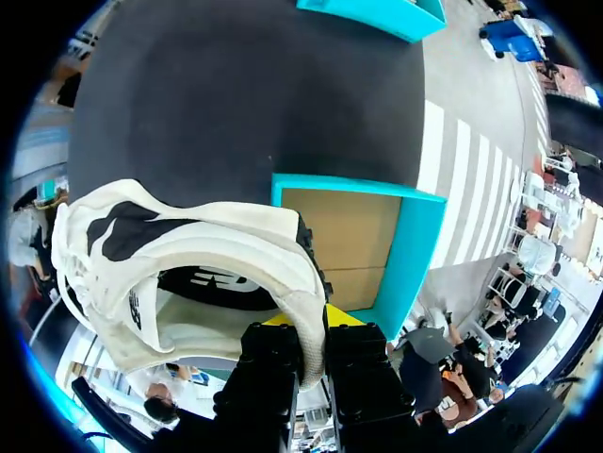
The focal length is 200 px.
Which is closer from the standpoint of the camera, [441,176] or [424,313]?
[441,176]

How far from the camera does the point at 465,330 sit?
294.9 cm

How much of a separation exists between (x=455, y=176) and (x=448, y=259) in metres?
0.882

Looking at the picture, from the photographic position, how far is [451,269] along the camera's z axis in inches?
74.06

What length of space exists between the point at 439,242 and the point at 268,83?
6.269 ft

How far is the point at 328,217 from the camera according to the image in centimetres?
41.1

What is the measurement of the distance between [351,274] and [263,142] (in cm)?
36.0

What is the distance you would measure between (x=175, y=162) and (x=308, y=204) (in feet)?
0.934

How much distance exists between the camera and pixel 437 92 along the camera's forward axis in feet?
3.509

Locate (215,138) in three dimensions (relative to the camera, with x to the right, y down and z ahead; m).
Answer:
(-0.184, -0.174, 0.305)

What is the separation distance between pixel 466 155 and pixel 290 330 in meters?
2.053

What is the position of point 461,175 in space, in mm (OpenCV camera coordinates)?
(1350, -527, 1413)

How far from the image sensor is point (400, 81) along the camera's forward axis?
1.078ft

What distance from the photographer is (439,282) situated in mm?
1906

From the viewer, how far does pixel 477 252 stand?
191.9 centimetres

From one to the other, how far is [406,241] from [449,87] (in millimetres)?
1716

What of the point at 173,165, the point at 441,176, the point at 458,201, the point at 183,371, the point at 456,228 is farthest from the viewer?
the point at 456,228

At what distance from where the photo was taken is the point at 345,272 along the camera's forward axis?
475 mm

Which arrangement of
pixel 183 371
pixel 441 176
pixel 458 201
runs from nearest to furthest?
pixel 183 371
pixel 441 176
pixel 458 201

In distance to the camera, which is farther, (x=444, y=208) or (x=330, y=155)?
(x=330, y=155)

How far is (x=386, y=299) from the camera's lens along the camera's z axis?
485 mm

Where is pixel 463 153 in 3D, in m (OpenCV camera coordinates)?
(1.351, -0.718, 1.332)
